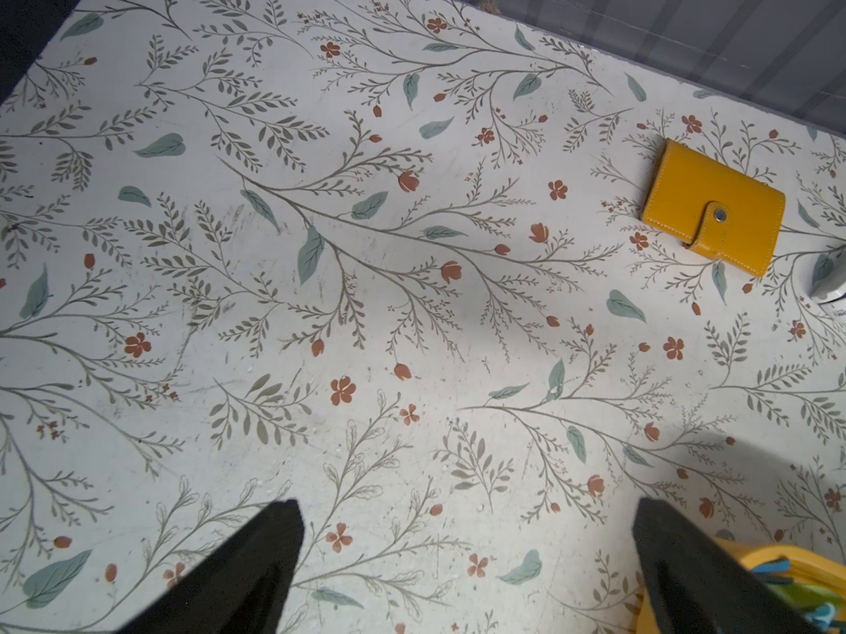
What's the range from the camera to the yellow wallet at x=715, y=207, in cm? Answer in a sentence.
The distance from the camera to the yellow wallet at x=715, y=207 is 27.2 centimeters.
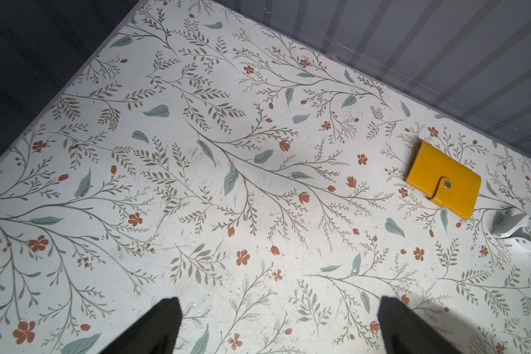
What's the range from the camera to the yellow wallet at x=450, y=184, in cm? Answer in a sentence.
The distance from the camera to the yellow wallet at x=450, y=184 is 30.3 centimeters.
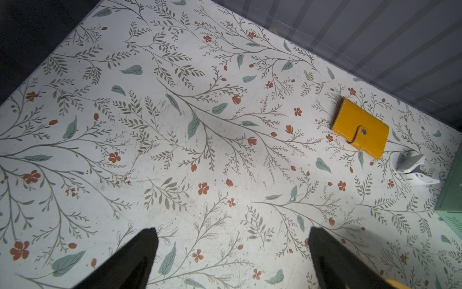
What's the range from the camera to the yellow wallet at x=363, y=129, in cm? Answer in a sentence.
The distance from the camera to the yellow wallet at x=363, y=129 is 29.6 centimeters.
